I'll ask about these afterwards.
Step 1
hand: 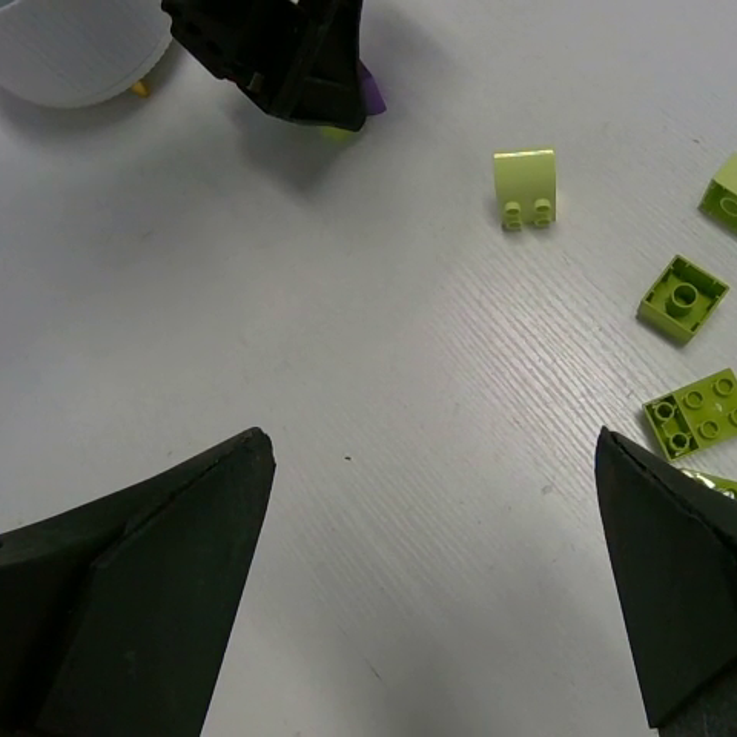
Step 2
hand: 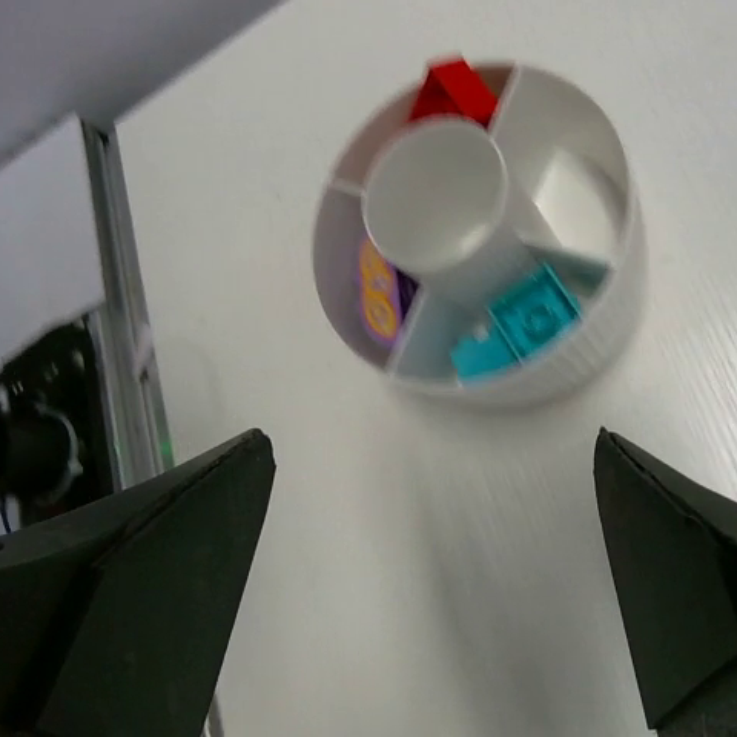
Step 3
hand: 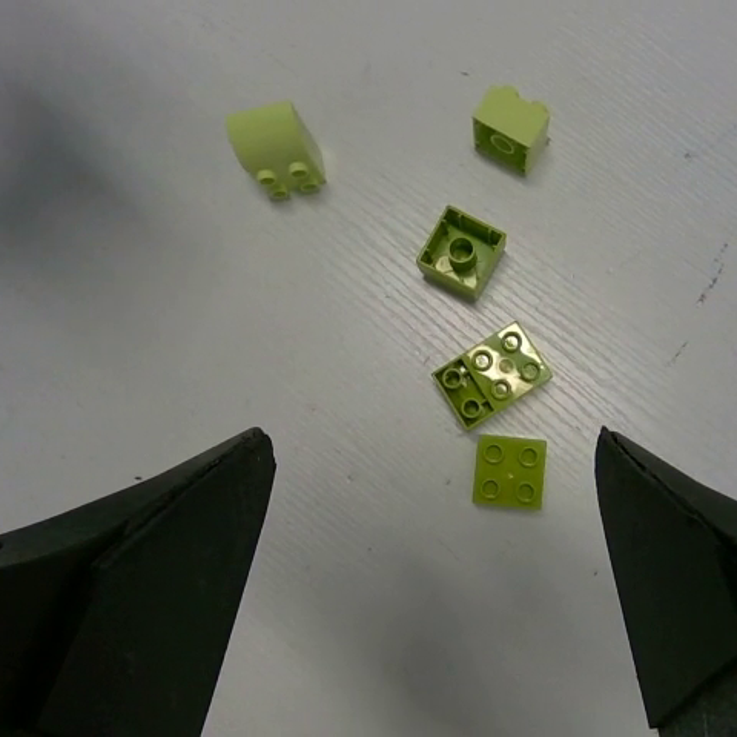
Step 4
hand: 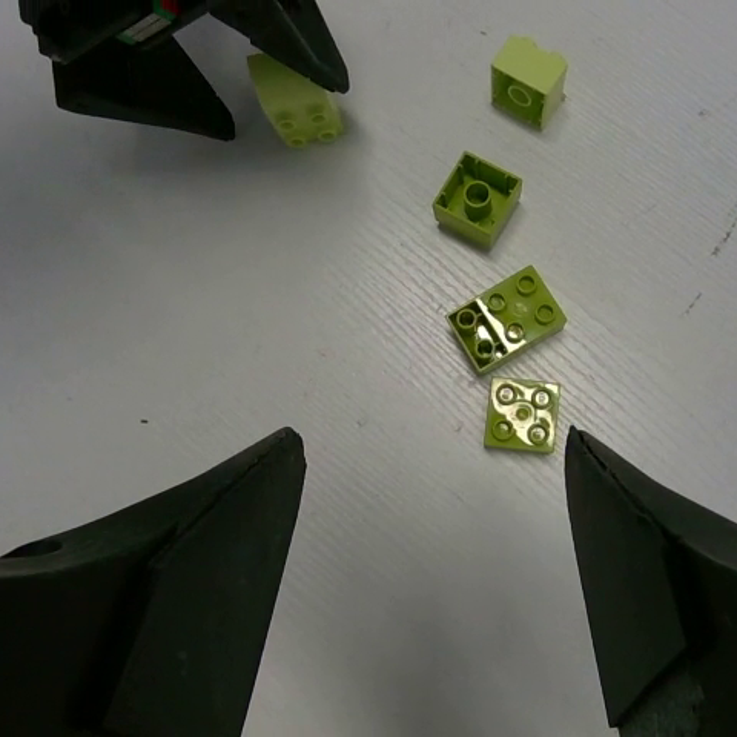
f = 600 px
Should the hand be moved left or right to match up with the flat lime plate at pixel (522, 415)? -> right
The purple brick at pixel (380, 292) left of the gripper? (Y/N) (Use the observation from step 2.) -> Y
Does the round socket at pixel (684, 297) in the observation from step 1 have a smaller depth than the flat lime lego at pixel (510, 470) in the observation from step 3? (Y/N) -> N
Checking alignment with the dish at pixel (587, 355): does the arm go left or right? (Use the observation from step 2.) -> right
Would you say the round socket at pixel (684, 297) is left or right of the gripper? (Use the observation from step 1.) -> right
